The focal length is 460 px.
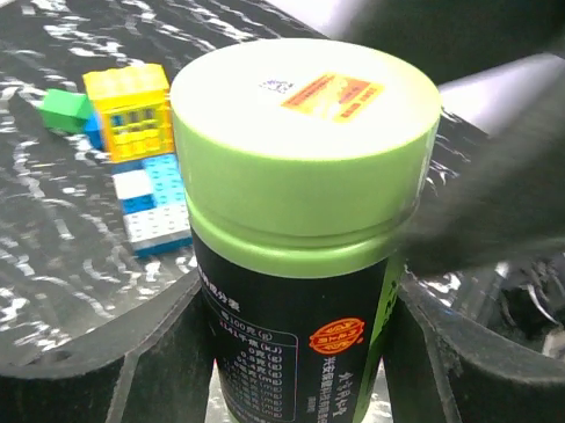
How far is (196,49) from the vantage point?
0.655 metres

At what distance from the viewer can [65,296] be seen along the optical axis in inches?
17.66

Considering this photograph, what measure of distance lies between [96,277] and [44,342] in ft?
0.244

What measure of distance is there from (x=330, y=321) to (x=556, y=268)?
1.376 ft

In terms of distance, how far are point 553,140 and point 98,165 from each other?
0.531 m

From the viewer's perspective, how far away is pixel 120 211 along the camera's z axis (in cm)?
50.5

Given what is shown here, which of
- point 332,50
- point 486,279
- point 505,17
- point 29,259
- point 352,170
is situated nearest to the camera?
point 352,170

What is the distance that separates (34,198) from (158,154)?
0.139 meters

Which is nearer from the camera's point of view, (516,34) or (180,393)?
(180,393)

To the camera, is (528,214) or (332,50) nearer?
(528,214)

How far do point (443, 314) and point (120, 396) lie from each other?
6.7cm

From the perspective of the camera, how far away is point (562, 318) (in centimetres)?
41.8

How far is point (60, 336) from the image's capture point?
0.428m

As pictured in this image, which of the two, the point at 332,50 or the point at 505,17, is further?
the point at 505,17

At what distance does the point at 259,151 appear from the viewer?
66 mm

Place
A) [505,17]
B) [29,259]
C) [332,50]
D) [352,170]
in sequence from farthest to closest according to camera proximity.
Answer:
[29,259] > [505,17] > [332,50] > [352,170]

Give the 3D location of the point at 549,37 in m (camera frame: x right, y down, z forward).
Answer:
(0.077, -0.050, 0.127)

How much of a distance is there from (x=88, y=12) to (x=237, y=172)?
27.60 inches

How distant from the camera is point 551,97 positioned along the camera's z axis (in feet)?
0.209

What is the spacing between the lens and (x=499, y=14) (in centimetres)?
11.7

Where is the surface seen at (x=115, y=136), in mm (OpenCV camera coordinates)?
(-163, -74, 452)

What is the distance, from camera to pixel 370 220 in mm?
75

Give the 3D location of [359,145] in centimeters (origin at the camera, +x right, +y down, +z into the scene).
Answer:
(1.1, -1.0, 6.7)
